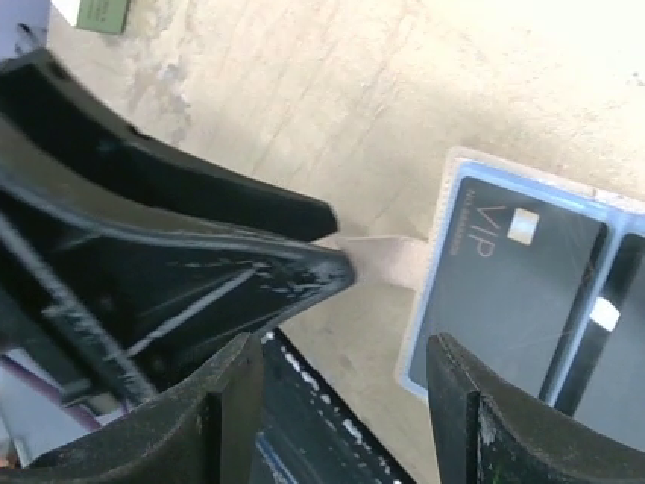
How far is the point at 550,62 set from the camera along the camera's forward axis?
0.660 feet

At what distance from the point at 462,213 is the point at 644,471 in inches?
6.27

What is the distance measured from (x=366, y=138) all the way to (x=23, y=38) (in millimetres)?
455

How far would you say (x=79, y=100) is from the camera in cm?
20.4

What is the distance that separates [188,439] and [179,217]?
112 mm

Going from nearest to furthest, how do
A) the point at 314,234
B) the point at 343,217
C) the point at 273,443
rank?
the point at 314,234 < the point at 343,217 < the point at 273,443

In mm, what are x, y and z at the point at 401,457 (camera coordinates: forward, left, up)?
(265, -36, -98)

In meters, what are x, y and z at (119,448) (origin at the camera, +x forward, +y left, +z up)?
(0.078, 0.027, -0.027)

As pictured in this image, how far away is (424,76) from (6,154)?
155 millimetres

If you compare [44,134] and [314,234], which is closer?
[44,134]

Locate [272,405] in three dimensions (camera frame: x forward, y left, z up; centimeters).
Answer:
(32.9, 2.8, -9.2)

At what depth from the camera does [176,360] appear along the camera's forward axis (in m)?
0.205

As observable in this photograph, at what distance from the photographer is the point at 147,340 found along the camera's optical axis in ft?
0.630

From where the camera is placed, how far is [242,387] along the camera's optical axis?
0.383 feet

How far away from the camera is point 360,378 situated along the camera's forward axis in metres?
0.281

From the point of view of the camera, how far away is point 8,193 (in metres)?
0.157

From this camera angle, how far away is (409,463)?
0.262 metres

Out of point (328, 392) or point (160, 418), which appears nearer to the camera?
point (160, 418)

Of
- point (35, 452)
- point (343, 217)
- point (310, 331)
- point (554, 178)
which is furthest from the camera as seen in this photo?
point (35, 452)

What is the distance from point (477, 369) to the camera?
0.113 m

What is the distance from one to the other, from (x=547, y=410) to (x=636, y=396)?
10.4 cm

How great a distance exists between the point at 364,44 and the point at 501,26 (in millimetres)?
68
